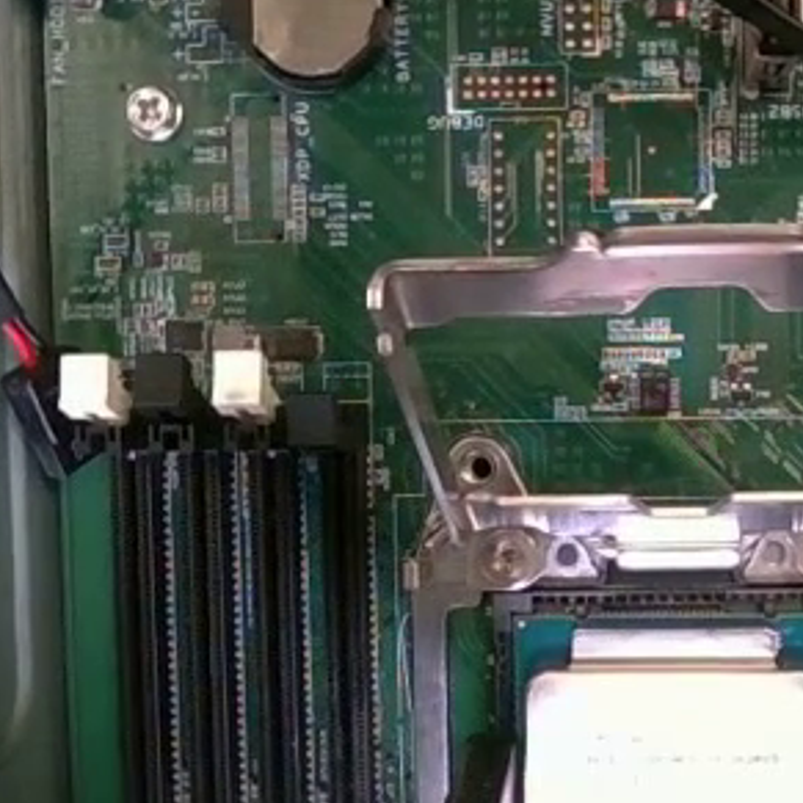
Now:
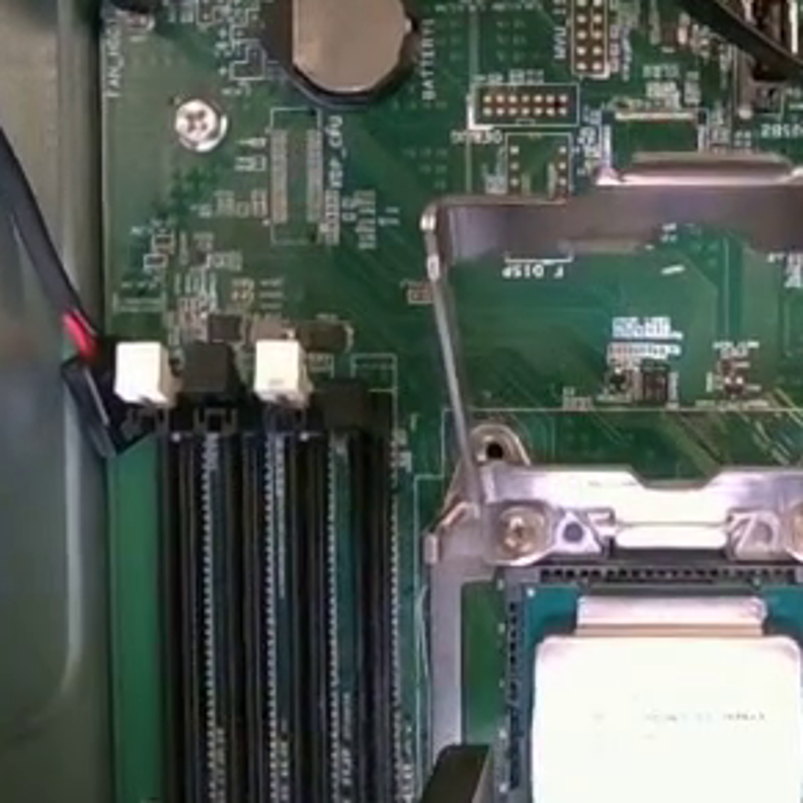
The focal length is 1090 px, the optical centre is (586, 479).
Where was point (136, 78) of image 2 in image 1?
[83, 64]
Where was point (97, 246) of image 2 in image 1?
[43, 247]
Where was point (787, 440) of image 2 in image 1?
[800, 450]
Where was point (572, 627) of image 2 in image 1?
[567, 662]
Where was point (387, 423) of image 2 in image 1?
[362, 438]
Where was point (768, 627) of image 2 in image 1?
[782, 660]
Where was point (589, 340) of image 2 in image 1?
[582, 344]
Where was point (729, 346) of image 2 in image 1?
[736, 348]
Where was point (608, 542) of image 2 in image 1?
[606, 564]
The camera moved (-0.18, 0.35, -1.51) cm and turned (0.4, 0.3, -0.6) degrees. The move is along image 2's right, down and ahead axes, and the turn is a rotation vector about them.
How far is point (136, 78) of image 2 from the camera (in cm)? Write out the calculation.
In image 1: (83, 64)
Lens distortion: small
Corrected for the turn = (83, 64) rotated by (-0.4, -0.3, 0.6) degrees = (82, 66)
Parallax in x = 82 - 136 = -54 px
Pixels from centre = 82 - 586 = -504 px
Depth = (focal length * move right - pixels from centre * move ahead) / parallax = (1090 * (-0.18) - (-504) * (-1.51)) / (-54) = (-196.2 - 761.04) / (-54) = -957.24 / (-54) = 17.7 cm
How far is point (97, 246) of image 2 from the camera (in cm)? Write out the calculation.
In image 1: (43, 247)
Lens distortion: small
Corrected for the turn = (43, 247) rotated by (-0.4, -0.3, 0.6) degrees = (39, 249)
Parallax in x = 39 - 97 = -58 px
Pixels from centre = 39 - 586 = -547 px
Depth = (focal length * move right - pixels from centre * move ahead) / parallax = (1090 * (-0.18) - (-547) * (-1.51)) / (-58) = (-196.2 - 825.97) / (-58) = -1022.17 / (-58) = 17.6 cm
